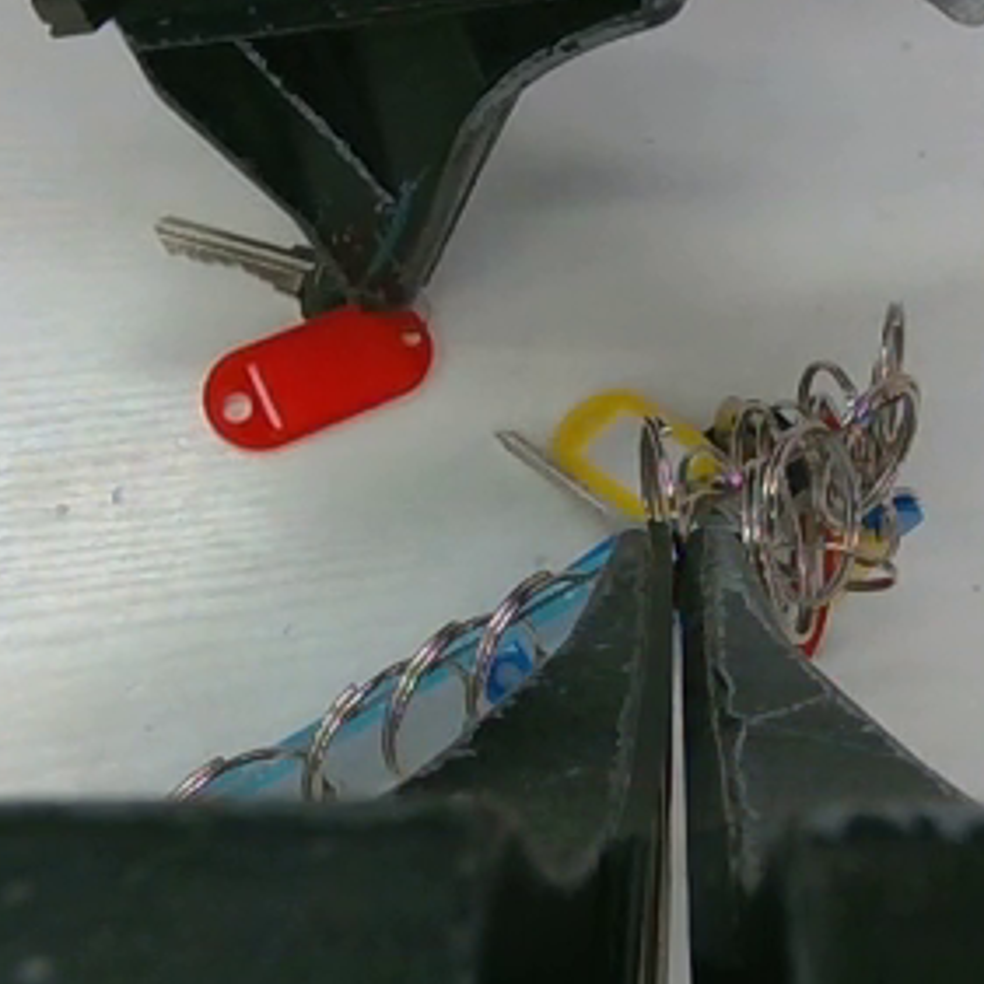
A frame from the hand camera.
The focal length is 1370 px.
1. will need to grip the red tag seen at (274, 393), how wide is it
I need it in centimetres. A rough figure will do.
2 cm wide.
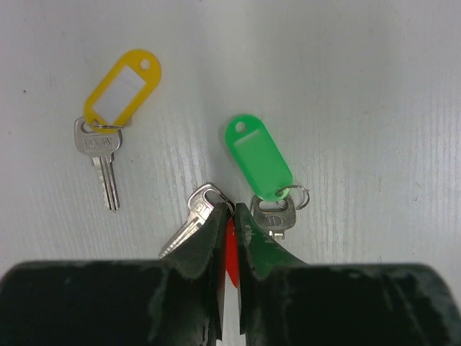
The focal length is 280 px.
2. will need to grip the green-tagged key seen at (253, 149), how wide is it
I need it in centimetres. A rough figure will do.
2 cm wide.
